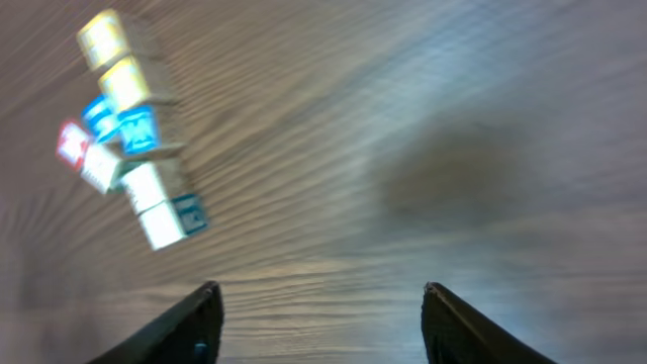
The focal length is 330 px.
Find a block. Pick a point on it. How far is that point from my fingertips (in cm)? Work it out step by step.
Where the fingertips would meet: at (319, 301), depth ~ 9.5 cm
Block: at (135, 82), depth ~ 22.5 cm
Forward = object depth - fingertip depth = 22.5 - 9.5 = 13.0 cm
Right of the fingertips ~ -12.7 cm
Down from the fingertips ~ -10.3 cm
Total distance = sqrt(forward**2 + right**2 + down**2) = sqrt(13.0**2 + (-12.7)**2 + (-10.3)**2) = 20.9 cm
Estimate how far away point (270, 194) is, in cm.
23.6
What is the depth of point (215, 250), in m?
0.264
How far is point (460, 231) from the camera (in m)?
0.193
